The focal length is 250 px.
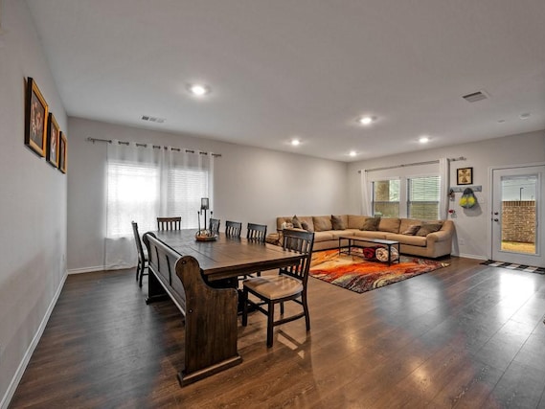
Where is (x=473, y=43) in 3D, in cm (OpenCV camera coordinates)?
(177, -142, 235)

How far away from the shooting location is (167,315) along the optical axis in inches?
105

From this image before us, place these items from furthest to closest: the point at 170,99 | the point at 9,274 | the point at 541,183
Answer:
the point at 541,183 > the point at 170,99 > the point at 9,274

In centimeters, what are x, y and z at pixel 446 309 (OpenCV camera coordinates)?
(198, 121, 302)

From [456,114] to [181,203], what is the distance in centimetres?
496

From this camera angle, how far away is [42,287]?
2.28 metres

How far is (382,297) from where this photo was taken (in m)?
3.36

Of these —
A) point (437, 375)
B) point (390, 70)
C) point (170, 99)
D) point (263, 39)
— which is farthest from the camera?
point (170, 99)

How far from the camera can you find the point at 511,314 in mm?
2940

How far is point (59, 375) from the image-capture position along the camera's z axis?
5.58 feet

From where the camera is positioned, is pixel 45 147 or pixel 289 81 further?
pixel 289 81

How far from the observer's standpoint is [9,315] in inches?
58.2

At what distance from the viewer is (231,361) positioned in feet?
6.12

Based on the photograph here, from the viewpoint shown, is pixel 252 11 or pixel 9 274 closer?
pixel 9 274

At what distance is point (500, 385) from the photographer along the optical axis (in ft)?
5.91

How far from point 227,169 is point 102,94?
2.85 meters

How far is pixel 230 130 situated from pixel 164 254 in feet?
10.1

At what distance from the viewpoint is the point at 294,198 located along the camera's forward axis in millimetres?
7160

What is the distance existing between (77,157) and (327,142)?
4.88 m

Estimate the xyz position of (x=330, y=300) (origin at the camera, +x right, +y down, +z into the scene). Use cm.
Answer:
(72, 120, 322)

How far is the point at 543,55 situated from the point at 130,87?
171 inches

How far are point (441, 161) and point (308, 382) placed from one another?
628 centimetres
